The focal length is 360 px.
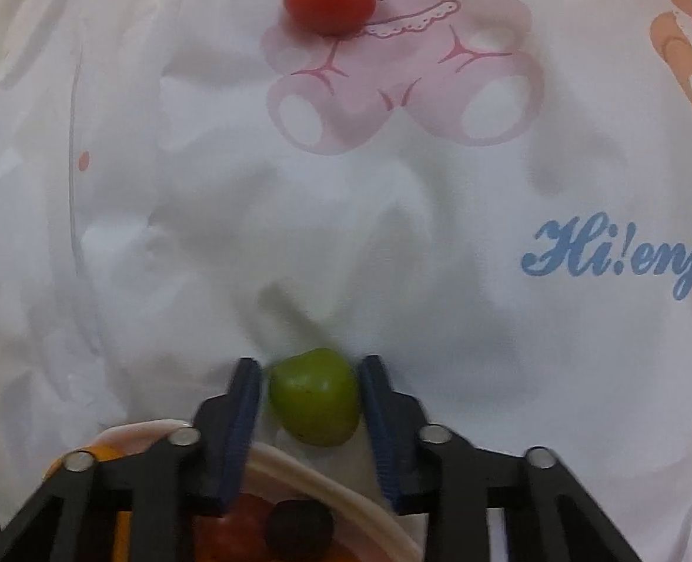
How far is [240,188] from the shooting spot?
12.5 cm

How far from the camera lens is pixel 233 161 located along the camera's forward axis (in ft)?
0.415

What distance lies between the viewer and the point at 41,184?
0.143 m

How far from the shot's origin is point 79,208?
139 mm

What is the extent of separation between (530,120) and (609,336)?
72mm

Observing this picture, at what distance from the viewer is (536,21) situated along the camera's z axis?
0.309 feet

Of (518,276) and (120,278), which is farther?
(120,278)

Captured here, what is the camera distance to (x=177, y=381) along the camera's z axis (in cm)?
12.3

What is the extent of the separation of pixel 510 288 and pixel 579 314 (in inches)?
0.96

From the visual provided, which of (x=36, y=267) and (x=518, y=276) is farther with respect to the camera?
(x=36, y=267)

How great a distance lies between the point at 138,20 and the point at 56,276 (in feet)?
0.479

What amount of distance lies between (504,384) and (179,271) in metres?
0.121

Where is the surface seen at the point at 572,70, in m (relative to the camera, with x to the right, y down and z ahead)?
(0.080, -0.071, 0.091)

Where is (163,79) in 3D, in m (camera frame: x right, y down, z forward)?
(-0.081, -0.092, 0.131)

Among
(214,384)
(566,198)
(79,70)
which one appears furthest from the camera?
(79,70)

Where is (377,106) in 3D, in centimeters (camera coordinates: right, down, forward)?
(1.2, -6.1, 11.6)

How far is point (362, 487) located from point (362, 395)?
37mm

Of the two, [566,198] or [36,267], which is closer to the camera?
[566,198]

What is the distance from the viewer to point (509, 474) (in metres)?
0.069

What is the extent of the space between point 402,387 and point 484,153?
0.253 feet

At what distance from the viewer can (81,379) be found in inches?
5.42

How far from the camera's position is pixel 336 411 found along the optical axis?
10.3 centimetres

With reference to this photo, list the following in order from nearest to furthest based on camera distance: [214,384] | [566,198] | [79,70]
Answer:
[566,198], [214,384], [79,70]
